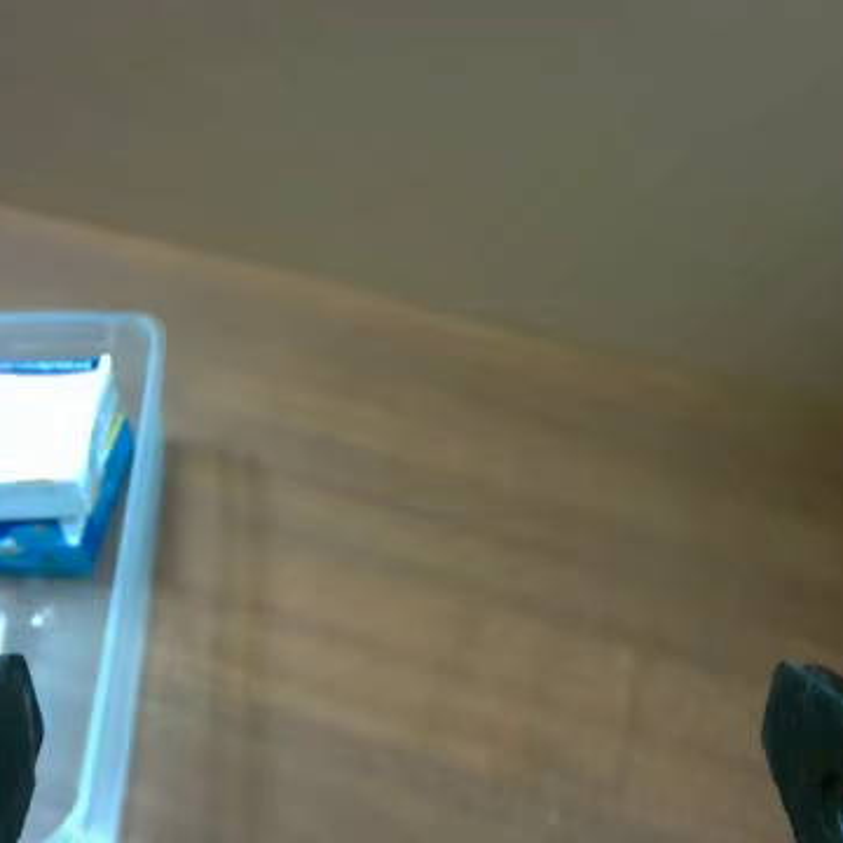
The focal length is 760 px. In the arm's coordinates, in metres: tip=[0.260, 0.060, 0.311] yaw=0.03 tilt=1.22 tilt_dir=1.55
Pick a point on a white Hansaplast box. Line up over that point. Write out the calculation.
White Hansaplast box: pixel (15, 471)
Spot straight below the gripper: below the image
Error right in the image ≈ -0.191 m
Error up in the image ≈ 0.225 m
Image right, in the arm's axes = (cos(yaw), sin(yaw)) = (cos(0.03), sin(0.03)) = (1.000, 0.030)
Image up, in the arm's axes = (-sin(yaw), cos(yaw)) = (-0.030, 1.000)
Move = error right × image right + error up × image up = -0.191 × (1.000, 0.030) + 0.225 × (-0.030, 1.000) = (-0.198, 0.219) m
Goal = tip + move = (0.260, 0.060) + (-0.198, 0.219) = (0.062, 0.279) m
Length of the move = √((-0.198)² + 0.219²) = 0.295 m
Lined up before the move (within 0.02 m)? 0.295 ≥ 0.02, so no
